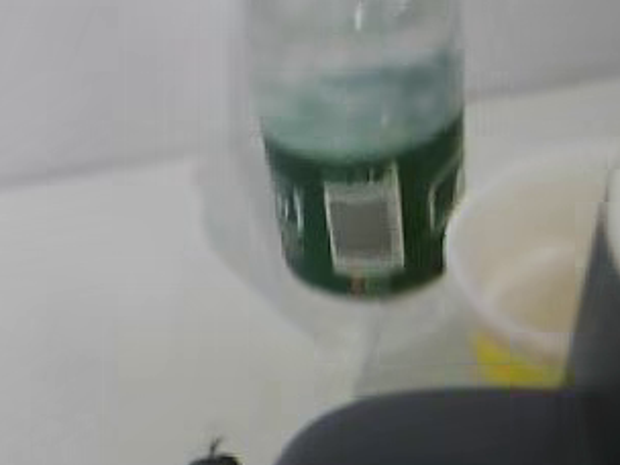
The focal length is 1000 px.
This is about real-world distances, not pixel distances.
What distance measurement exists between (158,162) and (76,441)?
0.148 meters

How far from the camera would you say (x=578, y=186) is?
0.813 feet

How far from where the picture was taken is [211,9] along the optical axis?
0.379 metres

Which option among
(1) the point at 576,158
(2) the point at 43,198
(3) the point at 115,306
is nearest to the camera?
(1) the point at 576,158

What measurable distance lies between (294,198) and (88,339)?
96mm

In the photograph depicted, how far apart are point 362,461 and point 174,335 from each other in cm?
24.7

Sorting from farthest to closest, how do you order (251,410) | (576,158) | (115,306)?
1. (115,306)
2. (251,410)
3. (576,158)

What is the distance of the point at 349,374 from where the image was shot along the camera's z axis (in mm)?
306

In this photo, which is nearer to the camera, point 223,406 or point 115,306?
point 223,406

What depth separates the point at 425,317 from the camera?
0.310 metres

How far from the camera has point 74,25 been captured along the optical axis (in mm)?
375

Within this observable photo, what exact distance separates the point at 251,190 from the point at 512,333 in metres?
0.200

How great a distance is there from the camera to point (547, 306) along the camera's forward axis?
24.2cm

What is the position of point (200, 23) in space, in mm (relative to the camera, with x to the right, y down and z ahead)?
(-42, -79, 382)

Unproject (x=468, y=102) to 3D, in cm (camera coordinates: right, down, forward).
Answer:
(6.5, -5.4, 42.4)

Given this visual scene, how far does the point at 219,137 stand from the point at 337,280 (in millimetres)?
138

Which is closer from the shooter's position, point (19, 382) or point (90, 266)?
point (19, 382)

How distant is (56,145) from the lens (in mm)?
404

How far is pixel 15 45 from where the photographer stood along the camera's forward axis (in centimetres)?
37.5

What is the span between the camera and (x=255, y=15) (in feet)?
0.886

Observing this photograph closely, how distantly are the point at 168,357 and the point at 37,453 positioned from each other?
5.1 cm

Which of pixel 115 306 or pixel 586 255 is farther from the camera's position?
pixel 115 306

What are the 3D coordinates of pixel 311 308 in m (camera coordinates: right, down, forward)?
(0.000, 0.024, 0.319)
